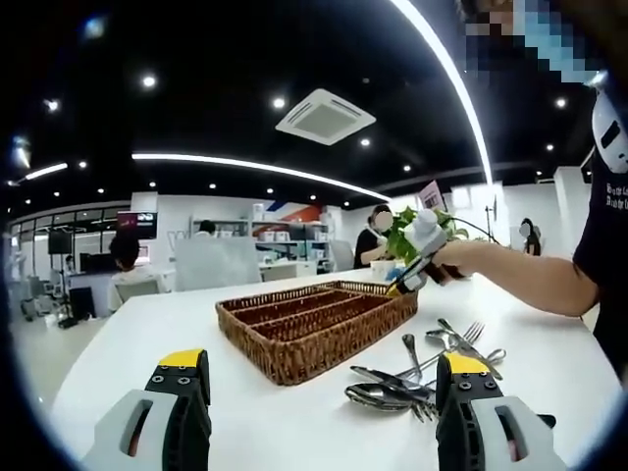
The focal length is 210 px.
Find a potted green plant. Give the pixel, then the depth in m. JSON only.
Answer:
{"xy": [397, 241], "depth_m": 0.807}

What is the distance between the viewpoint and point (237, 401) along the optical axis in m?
0.15

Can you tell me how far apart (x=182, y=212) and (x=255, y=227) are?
200.3cm

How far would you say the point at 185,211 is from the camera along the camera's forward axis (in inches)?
162.30

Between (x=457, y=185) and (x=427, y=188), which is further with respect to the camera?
(x=457, y=185)

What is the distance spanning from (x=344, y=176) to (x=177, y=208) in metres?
4.13

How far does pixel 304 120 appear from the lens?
2.16 meters

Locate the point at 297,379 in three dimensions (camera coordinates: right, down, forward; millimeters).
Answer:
(-30, 132, 191)

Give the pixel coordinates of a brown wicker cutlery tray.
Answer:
[294, 339]

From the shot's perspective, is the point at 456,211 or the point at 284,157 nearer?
the point at 284,157

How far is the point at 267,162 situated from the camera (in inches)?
141.10

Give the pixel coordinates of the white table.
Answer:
(137, 343)

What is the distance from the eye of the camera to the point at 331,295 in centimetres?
46.2

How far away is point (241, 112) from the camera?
2086 millimetres

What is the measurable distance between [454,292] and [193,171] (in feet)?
15.66

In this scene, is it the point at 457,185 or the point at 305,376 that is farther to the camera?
the point at 457,185

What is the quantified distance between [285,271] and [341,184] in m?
2.66

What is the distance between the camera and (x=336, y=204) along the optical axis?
230.36 inches

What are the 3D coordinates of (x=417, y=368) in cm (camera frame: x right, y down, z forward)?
(10.2, 12.7, 19.1)

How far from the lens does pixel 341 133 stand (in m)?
2.49
